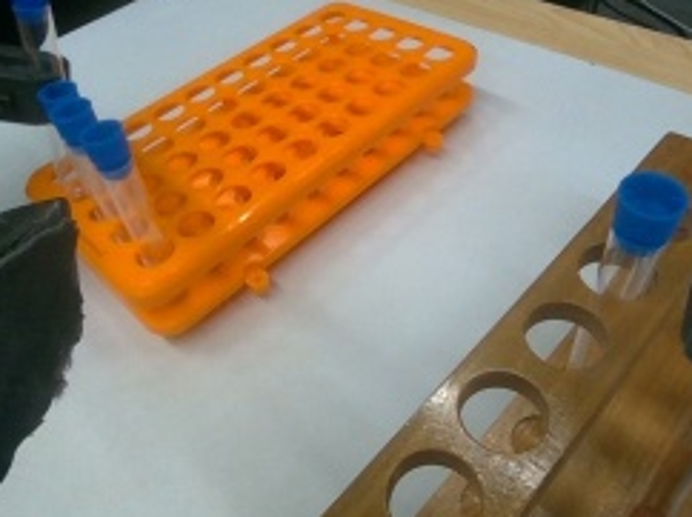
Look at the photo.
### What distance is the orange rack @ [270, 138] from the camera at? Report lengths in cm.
~33.6 cm.

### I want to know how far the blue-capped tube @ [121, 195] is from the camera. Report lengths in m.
~0.244 m.

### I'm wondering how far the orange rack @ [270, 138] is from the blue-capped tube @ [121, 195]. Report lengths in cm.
~11.0 cm.

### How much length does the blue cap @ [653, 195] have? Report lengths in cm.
~2.1 cm.

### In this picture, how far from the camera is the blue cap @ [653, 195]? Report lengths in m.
~0.157 m.

